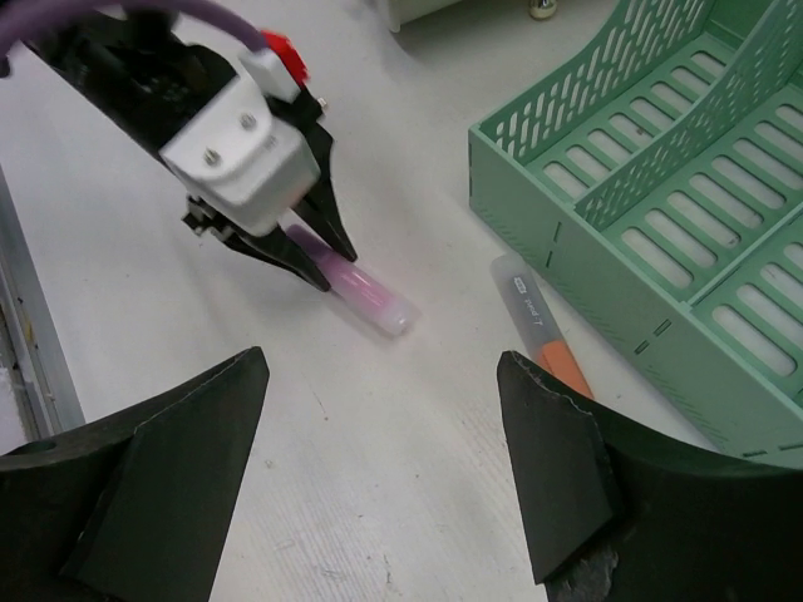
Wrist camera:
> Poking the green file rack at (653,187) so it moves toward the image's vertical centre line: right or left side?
right
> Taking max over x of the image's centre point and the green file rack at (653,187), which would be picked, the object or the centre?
the object
